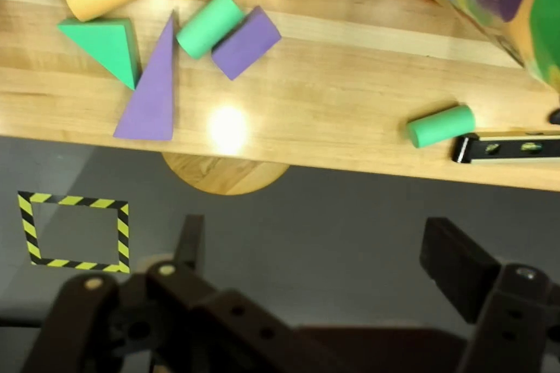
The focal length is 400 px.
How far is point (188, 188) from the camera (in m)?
1.832
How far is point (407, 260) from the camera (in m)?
2.098
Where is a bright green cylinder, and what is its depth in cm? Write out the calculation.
Pixel: (441, 125)
Endpoints: (436, 112), (445, 139)
Span in pixels = √((445 − 436)² + (139 − 112)²) = 28 px
True span ≈ 3.7 cm
Depth = focal length × true span / span in pixels = 400 × 3.7 / 28 = 52.9 cm
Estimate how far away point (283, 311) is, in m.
2.333
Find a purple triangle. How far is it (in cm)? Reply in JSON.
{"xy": [151, 95], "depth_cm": 47.2}
